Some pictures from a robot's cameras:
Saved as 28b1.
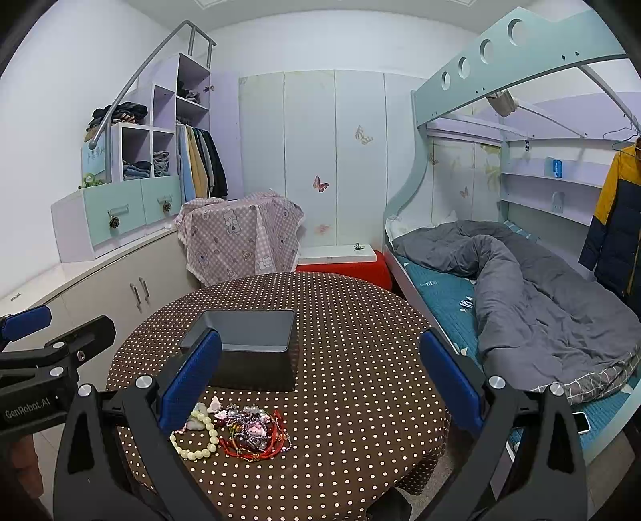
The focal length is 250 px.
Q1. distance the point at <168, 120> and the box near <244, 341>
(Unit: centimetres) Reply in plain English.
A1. Measured point to point, the point at <168, 120> and the box near <244, 341> are 149.4 cm apart.

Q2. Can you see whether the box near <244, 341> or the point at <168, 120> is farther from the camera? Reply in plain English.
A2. For the box near <244, 341> versus the point at <168, 120>, the deeper object is the point at <168, 120>.

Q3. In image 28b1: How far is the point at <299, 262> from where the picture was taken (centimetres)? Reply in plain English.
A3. The point at <299, 262> lies at roughly 171.2 cm from the camera.

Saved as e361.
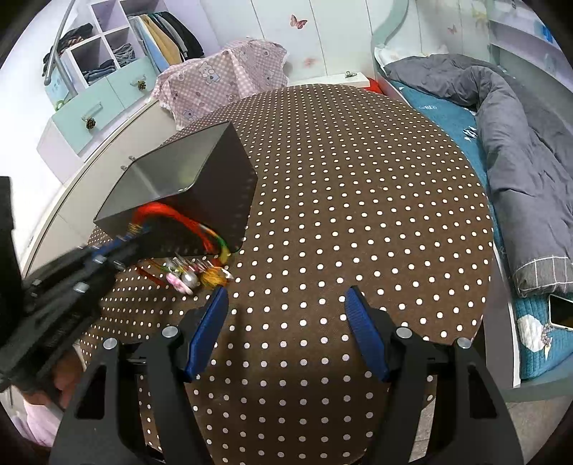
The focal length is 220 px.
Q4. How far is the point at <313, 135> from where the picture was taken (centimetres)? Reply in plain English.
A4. Relative to the camera, the point at <313, 135> sits at a depth of 23.9 cm.

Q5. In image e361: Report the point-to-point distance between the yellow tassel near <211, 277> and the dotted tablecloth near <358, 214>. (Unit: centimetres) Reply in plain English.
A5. The distance separating the yellow tassel near <211, 277> and the dotted tablecloth near <358, 214> is roughly 11.7 cm.

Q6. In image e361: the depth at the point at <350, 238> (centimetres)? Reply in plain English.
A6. The point at <350, 238> lies at roughly 14.8 cm from the camera.

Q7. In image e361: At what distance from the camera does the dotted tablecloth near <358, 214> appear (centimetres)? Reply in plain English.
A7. The camera's distance to the dotted tablecloth near <358, 214> comes out to 15.8 cm.

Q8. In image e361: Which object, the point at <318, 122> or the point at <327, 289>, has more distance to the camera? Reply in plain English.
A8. Between the point at <318, 122> and the point at <327, 289>, the object deeper in the scene is the point at <318, 122>.

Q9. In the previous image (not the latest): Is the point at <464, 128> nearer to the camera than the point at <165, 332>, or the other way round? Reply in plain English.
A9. Between the point at <165, 332> and the point at <464, 128>, the lens is nearest to the point at <165, 332>.

